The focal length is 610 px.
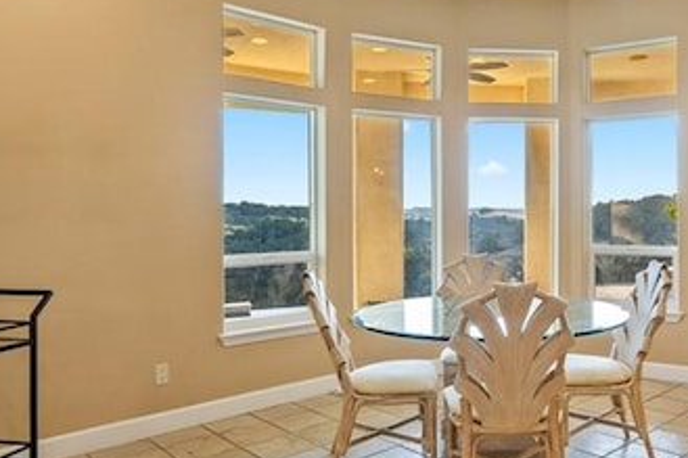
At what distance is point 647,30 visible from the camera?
169 inches

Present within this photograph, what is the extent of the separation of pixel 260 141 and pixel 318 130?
417 mm

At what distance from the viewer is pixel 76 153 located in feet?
11.6

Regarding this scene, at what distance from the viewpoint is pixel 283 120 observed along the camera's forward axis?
171 inches

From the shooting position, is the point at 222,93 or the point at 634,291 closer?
the point at 634,291

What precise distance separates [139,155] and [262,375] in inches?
60.5

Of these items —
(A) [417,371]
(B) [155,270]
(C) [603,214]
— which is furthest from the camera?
(C) [603,214]

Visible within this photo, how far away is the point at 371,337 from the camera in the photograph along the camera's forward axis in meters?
4.58

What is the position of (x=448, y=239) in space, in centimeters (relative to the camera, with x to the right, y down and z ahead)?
(83, 8, 468)

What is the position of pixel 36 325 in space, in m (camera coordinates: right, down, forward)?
(-1.37, 0.45, 3.16)

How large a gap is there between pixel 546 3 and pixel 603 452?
3.45m

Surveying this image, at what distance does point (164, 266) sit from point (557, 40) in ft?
11.0

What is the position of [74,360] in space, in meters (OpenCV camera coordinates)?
(-1.36, 0.69, 3.52)

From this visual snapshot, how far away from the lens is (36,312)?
2.98 meters

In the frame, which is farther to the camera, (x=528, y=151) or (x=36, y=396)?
(x=528, y=151)

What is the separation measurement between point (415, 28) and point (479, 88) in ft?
2.23

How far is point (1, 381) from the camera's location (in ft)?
11.1

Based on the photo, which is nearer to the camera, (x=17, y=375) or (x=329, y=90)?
(x=17, y=375)

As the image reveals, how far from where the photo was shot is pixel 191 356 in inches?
152

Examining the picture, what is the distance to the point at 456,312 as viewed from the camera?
3.21m

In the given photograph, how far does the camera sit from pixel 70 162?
3.52 m

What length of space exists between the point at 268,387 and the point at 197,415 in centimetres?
48

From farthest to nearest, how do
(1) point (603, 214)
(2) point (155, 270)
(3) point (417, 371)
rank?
(1) point (603, 214)
(2) point (155, 270)
(3) point (417, 371)
